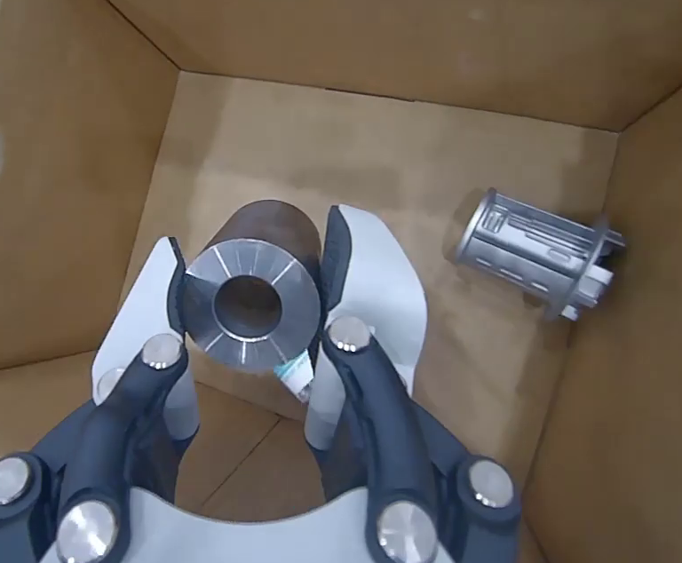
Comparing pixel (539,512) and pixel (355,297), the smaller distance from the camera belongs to pixel (355,297).
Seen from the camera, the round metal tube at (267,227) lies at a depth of 11.4 centimeters.
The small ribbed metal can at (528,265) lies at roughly 22.8 centimeters from the camera.
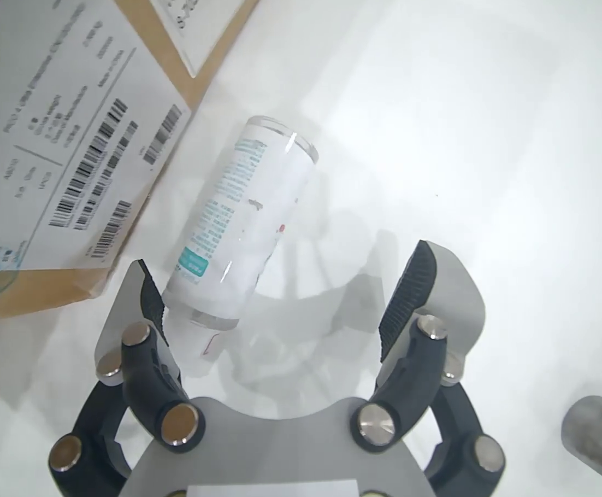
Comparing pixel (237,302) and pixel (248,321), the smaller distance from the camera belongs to pixel (237,302).
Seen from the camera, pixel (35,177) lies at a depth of 8.5 centimeters.
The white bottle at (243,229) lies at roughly 12.2 centimeters from the camera.
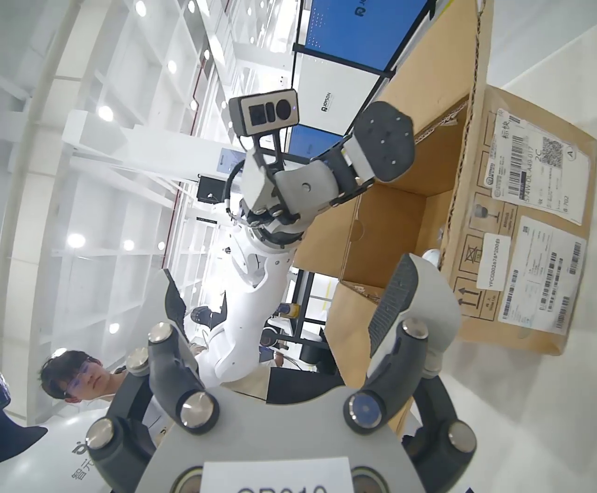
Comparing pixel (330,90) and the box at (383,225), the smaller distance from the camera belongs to the box at (383,225).
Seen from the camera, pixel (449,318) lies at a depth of 7.8 centimeters.
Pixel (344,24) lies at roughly 193.5 centimeters from the camera.
